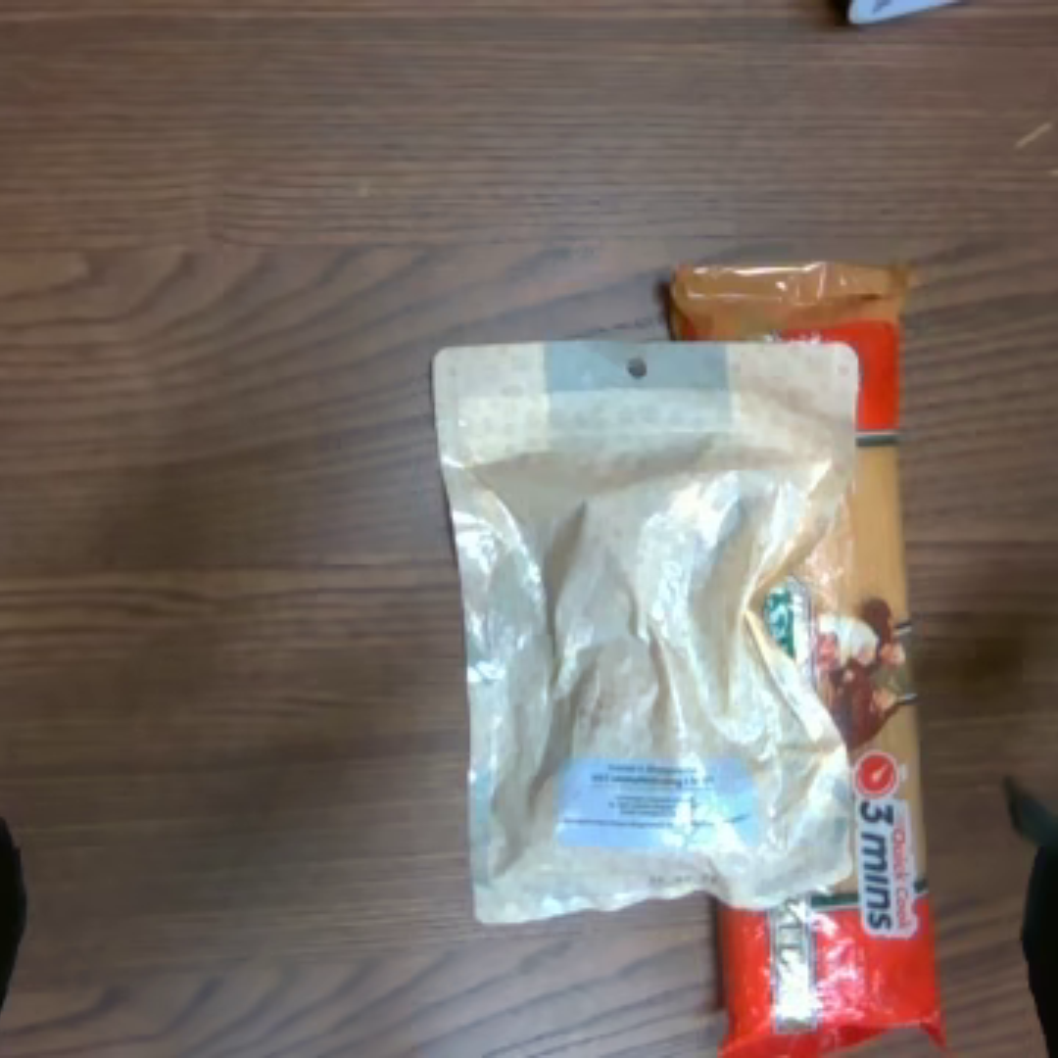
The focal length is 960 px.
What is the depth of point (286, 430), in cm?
37.6
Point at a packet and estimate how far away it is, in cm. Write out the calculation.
Location: (645, 459)
Endpoints: (644, 345), (667, 897)
Size in pixels = √((667 − 644)² + (897 − 345)²) = 552 px
Actual size ≈ 22.0 cm
Distance = focal length × actual size ÷ size in pixels = 960 × 22.0 ÷ 552 = 38.3 cm
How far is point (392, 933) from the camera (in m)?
0.387
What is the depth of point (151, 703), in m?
0.373
